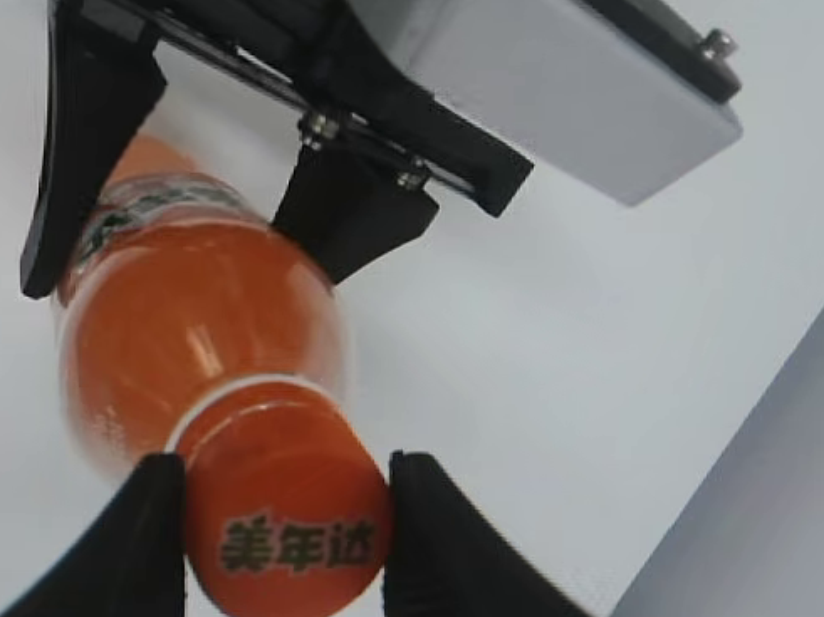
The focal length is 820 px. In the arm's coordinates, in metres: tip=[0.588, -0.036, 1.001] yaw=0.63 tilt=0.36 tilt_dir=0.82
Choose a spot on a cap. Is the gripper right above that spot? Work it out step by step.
Cap: pixel (286, 539)
Spot straight below the gripper: (289, 523)
Gap right in the picture ≈ -0.004 m
Gap up in the picture ≈ 0.004 m
Picture right, in the arm's axes = (cos(yaw), sin(yaw)) = (cos(0.63), sin(0.63)) = (0.808, 0.589)
Picture up, in the arm's axes = (-sin(yaw), cos(yaw)) = (-0.589, 0.808)
Move = gap right * picture right + gap up * picture up = -0.004 * (0.808, 0.589) + 0.004 * (-0.589, 0.808) = (-0.006, 0.001) m
New position = tip + move = (0.588, -0.036) + (-0.006, 0.001) = (0.582, -0.035) m
Length of the move = sqrt((-0.006)^2 + 0.001^2) = 0.006 m
Lined up (within 0.02 m)? 0.006 < 0.02, so yes
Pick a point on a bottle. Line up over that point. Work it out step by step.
Bottle: pixel (187, 332)
Spot straight below the gripper: (289, 523)
Gap right in the picture ≈ -0.005 m
Gap up in the picture ≈ 0.019 m
Picture right, in the arm's axes = (cos(yaw), sin(yaw)) = (cos(0.63), sin(0.63)) = (0.808, 0.589)
Picture up, in the arm's axes = (-sin(yaw), cos(yaw)) = (-0.589, 0.808)
Move = gap right * picture right + gap up * picture up = -0.005 * (0.808, 0.589) + 0.019 * (-0.589, 0.808) = (-0.015, 0.012) m
New position = tip + move = (0.588, -0.036) + (-0.015, 0.012) = (0.573, -0.024) m
Length of the move = sqrt((-0.015)^2 + 0.012^2) = 0.019 m
Lined up already (within 0.02 m)? 0.019 < 0.02, so yes
